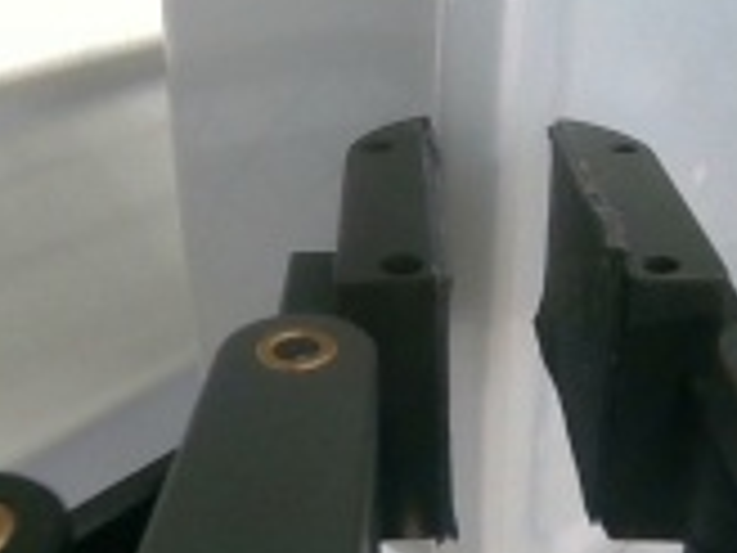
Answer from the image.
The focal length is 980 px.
Which is nearer in depth, the surface at (388, 60) or the surface at (375, 316)?
=> surface at (375, 316)
Compare the depth of the surface at (343, 501) and the surface at (492, 227). Which is farther?
=> surface at (492, 227)
How far does the camera sit from the surface at (474, 60) (cm)? No need to be exact. Leave out the unit.
=> 11
Need depth of the surface at (339, 465) from the camera. (in cm) No need to be exact. Leave out the unit.
=> 6
For this image, determine the depth of the surface at (298, 469). (in cm) No need to be exact. Leave out the unit.
=> 6
